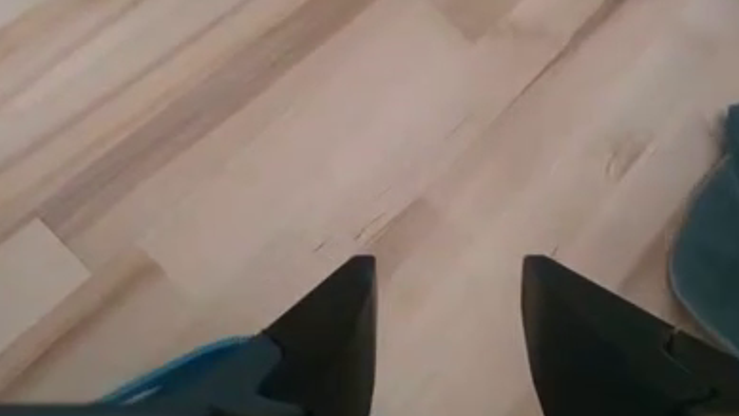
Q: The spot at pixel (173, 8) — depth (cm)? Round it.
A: 37
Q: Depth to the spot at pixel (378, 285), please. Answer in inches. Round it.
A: 14
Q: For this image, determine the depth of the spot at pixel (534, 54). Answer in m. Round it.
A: 0.43
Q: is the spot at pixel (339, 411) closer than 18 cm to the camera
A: yes
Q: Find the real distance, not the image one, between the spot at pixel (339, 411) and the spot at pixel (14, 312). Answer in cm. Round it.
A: 30
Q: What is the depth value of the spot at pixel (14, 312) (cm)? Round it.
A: 31
